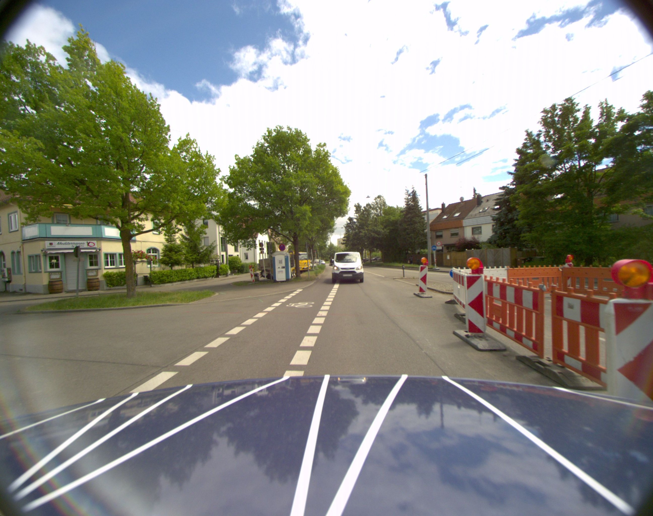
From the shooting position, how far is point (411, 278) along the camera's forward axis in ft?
63.5

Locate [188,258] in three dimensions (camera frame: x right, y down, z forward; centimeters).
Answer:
(-1394, -21, 2302)

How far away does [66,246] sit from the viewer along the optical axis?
1655 cm

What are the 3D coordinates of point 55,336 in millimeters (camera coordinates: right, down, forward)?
(-7178, 1989, 6033)

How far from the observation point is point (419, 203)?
3956 centimetres

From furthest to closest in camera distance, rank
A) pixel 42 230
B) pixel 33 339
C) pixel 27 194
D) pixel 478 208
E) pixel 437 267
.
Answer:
pixel 478 208 → pixel 437 267 → pixel 42 230 → pixel 27 194 → pixel 33 339

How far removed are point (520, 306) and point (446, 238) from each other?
38.2 meters

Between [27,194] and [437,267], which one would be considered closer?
[27,194]

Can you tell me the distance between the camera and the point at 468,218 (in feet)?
113

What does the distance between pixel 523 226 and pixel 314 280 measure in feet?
55.5

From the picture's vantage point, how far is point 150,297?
11.8 meters

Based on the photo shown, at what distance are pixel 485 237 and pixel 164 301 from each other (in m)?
37.2

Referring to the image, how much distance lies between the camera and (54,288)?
16.1 m

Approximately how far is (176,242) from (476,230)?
3830 cm

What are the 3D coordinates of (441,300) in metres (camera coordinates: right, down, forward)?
(4.43, 1.55, 8.91)

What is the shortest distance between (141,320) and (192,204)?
20.0 ft

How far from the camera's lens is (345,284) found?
52.1 ft

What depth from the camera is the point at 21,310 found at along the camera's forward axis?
10.9 metres

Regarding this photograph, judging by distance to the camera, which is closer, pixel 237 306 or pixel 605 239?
pixel 237 306

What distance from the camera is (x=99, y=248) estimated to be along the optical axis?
17597mm

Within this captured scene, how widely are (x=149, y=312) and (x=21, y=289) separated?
64.7 feet

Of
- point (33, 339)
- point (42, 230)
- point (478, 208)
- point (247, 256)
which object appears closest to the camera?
point (33, 339)

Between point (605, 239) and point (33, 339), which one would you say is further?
point (605, 239)
